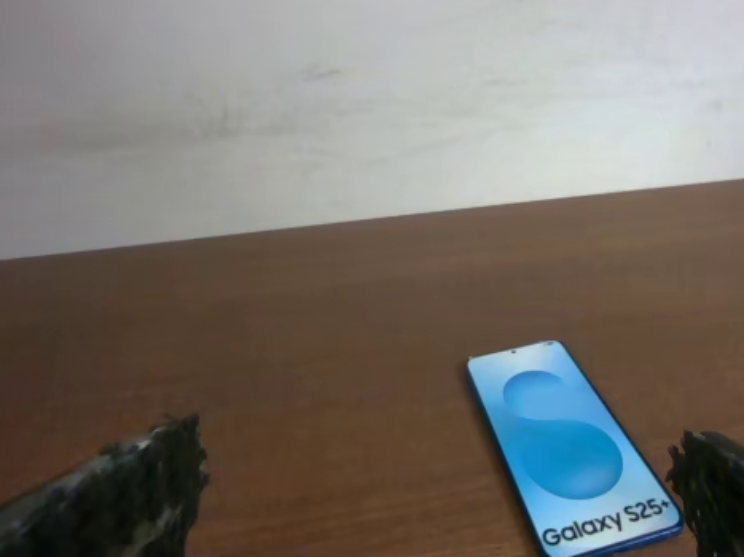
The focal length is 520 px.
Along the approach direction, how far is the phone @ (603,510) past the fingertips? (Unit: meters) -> Still 0.116 m.
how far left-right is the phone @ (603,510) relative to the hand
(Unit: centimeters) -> Something like 8.0 cm to the right.
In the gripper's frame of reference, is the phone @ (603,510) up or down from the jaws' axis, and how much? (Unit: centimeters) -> The gripper should go 15.8 cm down.
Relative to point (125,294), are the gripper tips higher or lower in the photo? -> In the photo, the gripper tips appear lower than point (125,294).
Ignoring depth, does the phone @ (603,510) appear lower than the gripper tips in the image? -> Yes.
